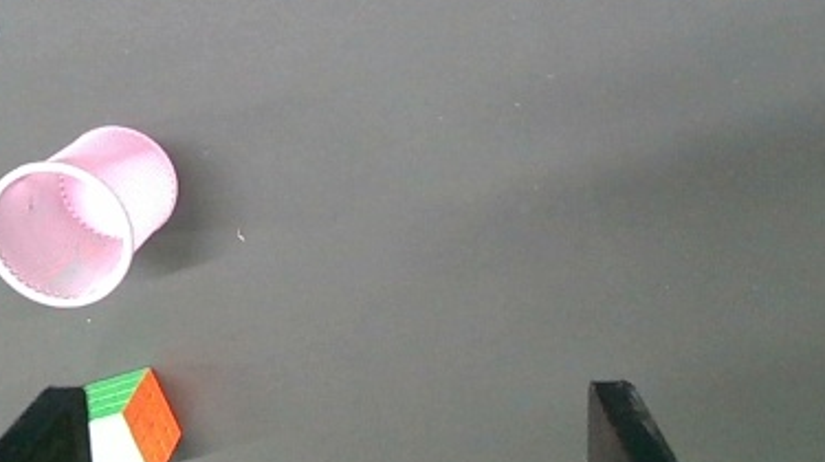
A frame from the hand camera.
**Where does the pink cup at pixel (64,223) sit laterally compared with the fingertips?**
Left 0.204 m

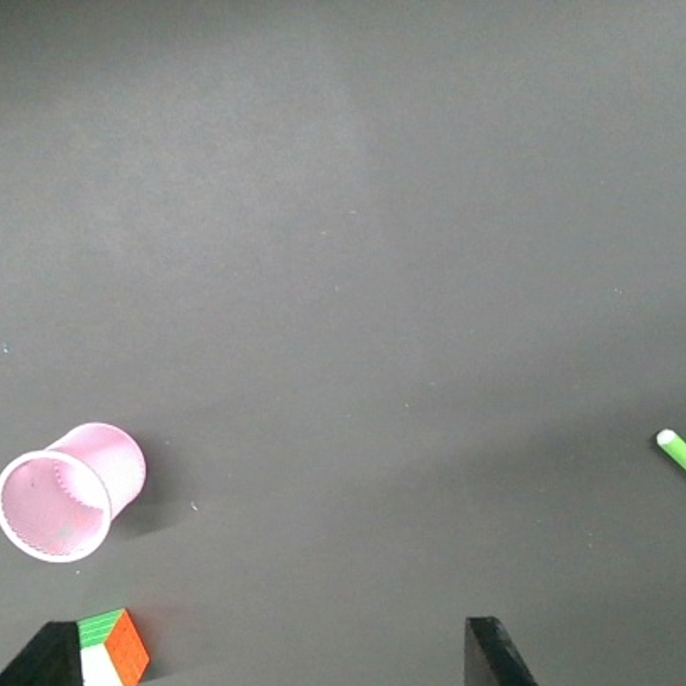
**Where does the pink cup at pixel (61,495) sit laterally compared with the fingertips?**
Left 0.206 m

